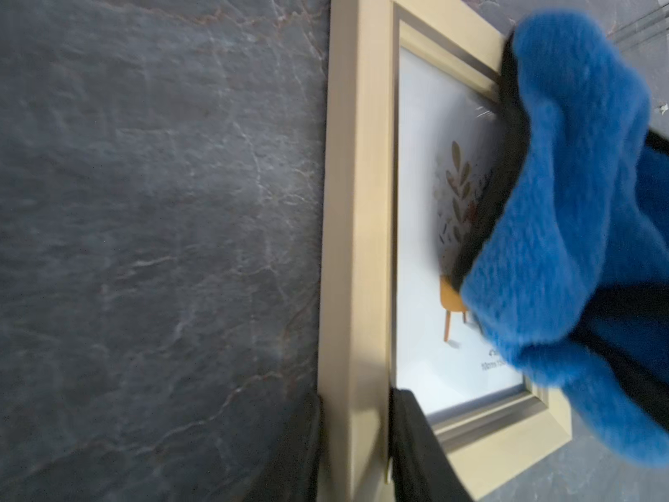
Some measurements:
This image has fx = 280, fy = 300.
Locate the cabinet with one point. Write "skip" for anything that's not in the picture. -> skip
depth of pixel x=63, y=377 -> The depth is 6.9 centimeters.
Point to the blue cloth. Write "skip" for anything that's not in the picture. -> x=573, y=217
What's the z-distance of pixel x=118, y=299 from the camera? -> The camera is 7.4 centimeters from pixel x=118, y=299.
